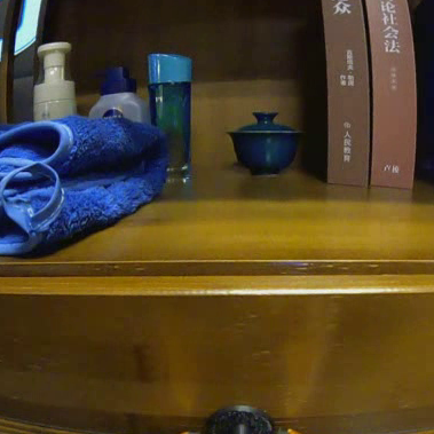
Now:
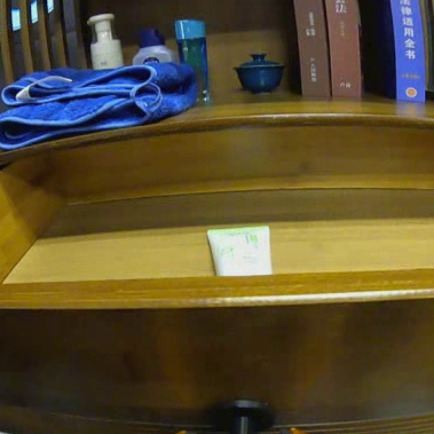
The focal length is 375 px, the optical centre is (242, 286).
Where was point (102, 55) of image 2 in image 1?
[46, 103]
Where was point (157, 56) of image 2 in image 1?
[120, 109]
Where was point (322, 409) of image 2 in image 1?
moved
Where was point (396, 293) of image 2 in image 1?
moved
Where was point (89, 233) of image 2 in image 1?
out of view
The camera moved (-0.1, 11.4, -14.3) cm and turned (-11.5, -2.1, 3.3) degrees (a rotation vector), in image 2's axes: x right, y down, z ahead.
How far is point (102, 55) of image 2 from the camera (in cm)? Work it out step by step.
In image 1: (46, 103)
Lens distortion: too large to triangulate
Estimated depth ~ 38.7 cm
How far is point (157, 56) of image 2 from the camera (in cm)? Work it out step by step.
In image 1: (120, 109)
Lens distortion: too large to triangulate
Estimated depth ~ 40.9 cm
